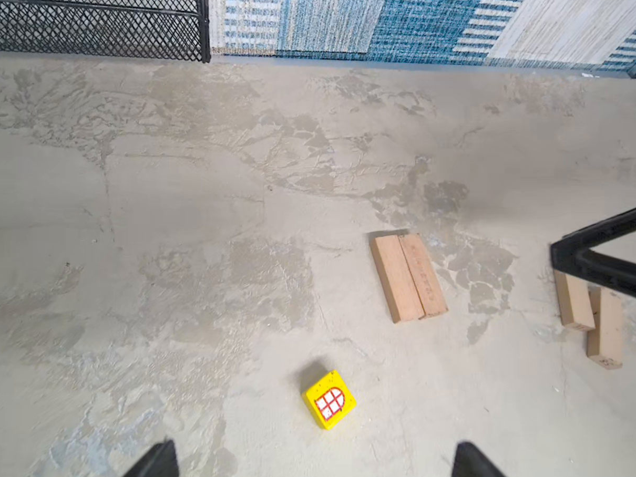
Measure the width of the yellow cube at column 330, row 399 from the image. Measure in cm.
3.1
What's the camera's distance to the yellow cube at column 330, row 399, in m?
0.261
